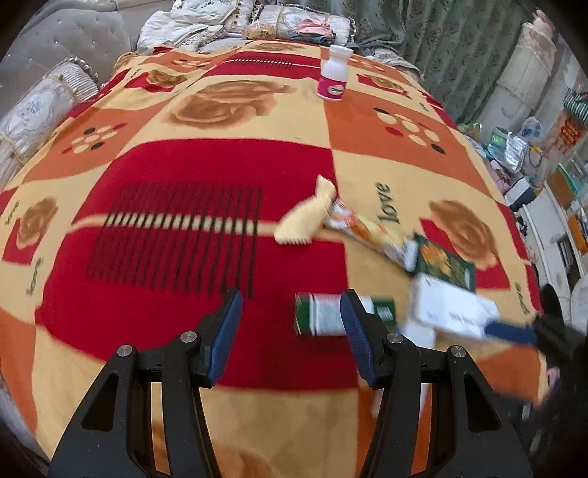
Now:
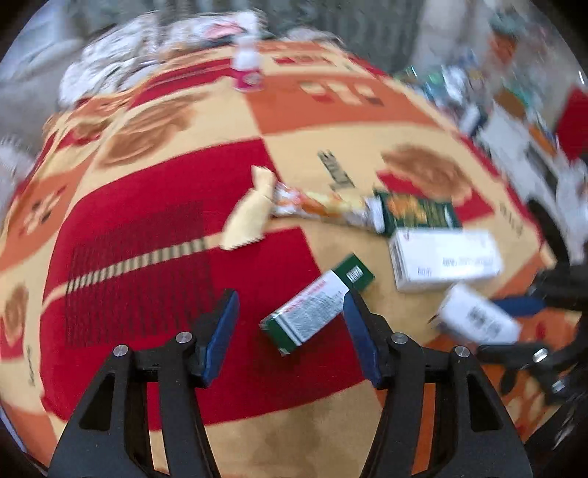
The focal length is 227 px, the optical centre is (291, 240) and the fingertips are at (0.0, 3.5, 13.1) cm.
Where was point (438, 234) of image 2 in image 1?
[455, 289]
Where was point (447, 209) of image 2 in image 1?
[468, 271]
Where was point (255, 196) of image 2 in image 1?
[315, 203]
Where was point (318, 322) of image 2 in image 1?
[335, 325]
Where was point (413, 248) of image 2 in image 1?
[431, 294]
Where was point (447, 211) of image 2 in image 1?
[468, 272]
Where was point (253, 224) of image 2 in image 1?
[306, 227]
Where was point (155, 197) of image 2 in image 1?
[219, 169]
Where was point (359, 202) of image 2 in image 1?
[399, 239]
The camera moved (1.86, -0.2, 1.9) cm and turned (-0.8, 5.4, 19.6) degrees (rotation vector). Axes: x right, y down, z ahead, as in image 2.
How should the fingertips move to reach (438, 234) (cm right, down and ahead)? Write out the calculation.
Match in image 1: (455, 289)
Lens distortion: too large to triangulate
Depth ≈ 15.4 cm
Right of the camera ≈ 11.8 cm
Down from the camera ≈ -0.4 cm
Offset = (right, down, depth) - fingertips = (11.8, -0.4, 15.4) - (0.0, 3.5, 13.1) = (11.8, -3.9, 2.3) cm
Between the fingers? no
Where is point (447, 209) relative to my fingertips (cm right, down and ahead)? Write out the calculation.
Match in image 1: (468, 271)
Lens distortion: too large to triangulate
Depth ≈ 18.5 cm
Right of the camera ≈ 15.5 cm
Down from the camera ≈ -3.1 cm
Offset = (right, down, depth) - fingertips = (15.5, -3.1, 18.5) - (0.0, 3.5, 13.1) = (15.5, -6.6, 5.4) cm
Between the fingers? no
